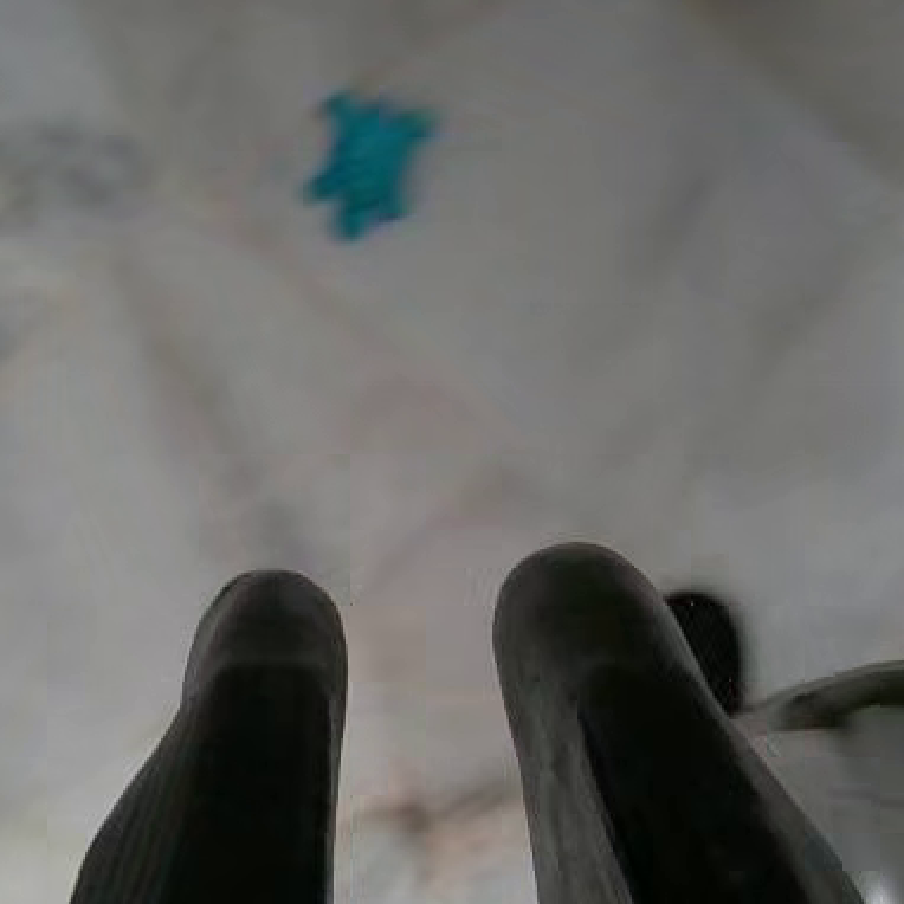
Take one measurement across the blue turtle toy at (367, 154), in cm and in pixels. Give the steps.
True size ≈ 9.0 cm
Edges: (343, 240), (382, 103)
Apparent size = sqrt((382 - 343)^2 + (240 - 103)^2) = 142 px
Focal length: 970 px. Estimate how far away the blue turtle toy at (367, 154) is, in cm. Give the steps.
Distance from the camera = focal length * true size / apparent size = 970 * 9.0 / 142 = 61.5 cm
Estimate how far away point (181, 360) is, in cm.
65.1
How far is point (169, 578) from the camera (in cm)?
66.1
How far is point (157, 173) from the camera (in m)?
0.65
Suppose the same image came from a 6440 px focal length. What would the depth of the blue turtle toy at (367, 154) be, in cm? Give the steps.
Distance from the camera = focal length * true size / apparent size = 6440 * 9.0 / 142 = 408.2 cm
